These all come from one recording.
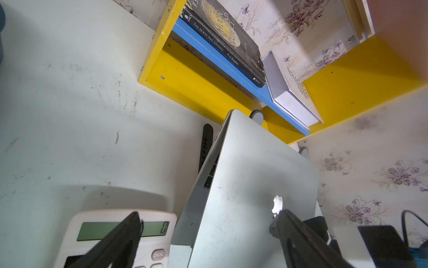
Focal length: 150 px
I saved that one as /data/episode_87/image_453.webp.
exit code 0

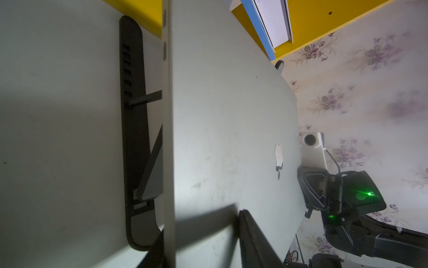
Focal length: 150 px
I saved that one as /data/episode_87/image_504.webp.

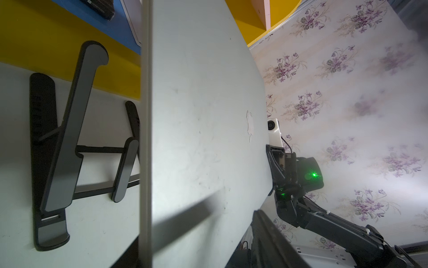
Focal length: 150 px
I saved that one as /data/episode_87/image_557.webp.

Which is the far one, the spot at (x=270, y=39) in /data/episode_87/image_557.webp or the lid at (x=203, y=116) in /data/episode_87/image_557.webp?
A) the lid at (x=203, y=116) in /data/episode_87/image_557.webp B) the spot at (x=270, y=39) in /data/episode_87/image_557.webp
B
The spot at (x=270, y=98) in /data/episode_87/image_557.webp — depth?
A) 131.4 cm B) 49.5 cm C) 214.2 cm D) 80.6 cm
D
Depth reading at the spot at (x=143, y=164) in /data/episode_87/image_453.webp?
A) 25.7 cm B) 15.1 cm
A
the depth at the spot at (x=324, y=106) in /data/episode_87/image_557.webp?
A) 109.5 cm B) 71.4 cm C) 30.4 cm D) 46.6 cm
B
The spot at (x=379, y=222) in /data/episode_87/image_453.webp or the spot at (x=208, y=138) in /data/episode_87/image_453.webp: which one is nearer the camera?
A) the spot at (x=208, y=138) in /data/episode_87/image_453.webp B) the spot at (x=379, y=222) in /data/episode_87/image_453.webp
A
